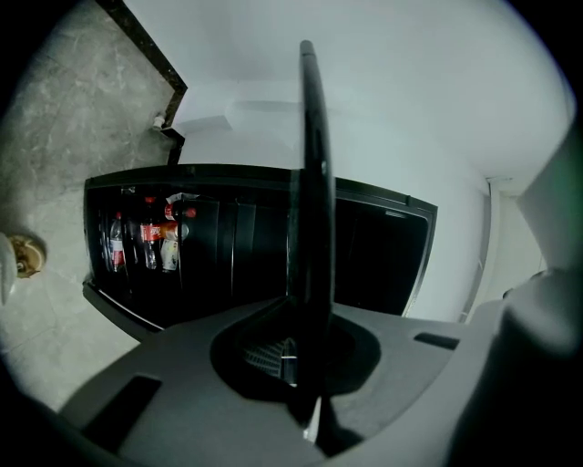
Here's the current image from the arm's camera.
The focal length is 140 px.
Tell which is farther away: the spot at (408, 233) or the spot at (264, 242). The spot at (264, 242) is more distant.
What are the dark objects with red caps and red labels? They are bottles that look like cola drinks.
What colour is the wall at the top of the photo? White or pale grey
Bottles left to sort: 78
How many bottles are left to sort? There are 78 bottles left to sort.
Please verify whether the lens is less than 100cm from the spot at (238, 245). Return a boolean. true
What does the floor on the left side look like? Grey, marble-like tile
